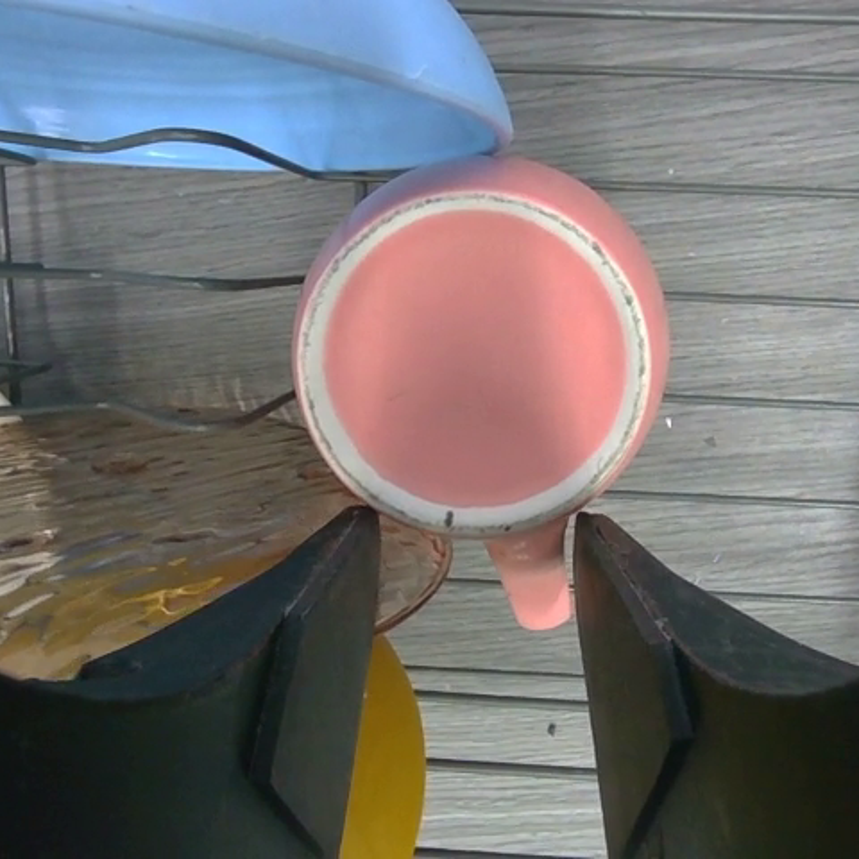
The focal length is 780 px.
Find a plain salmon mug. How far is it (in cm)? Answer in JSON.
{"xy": [478, 344], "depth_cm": 12.8}
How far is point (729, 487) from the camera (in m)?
0.256
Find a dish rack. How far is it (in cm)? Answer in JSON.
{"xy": [462, 688], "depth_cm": 27.6}
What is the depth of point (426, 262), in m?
0.124
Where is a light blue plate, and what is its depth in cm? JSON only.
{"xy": [126, 58], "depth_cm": 18.2}
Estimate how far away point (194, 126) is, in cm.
20.8
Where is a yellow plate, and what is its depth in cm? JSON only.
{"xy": [383, 815], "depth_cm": 19.0}
